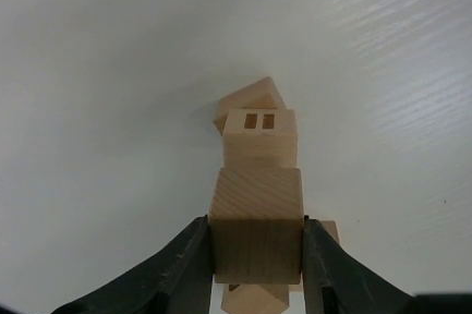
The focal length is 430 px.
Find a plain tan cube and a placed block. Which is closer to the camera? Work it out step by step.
Plain tan cube: at (258, 135), depth ≈ 16.8 cm
Placed block: at (256, 214), depth ≈ 13.2 cm
Compare the depths: 13.2 < 16.8
Answer: placed block
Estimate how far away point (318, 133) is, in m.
0.23
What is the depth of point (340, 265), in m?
0.10
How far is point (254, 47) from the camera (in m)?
0.21
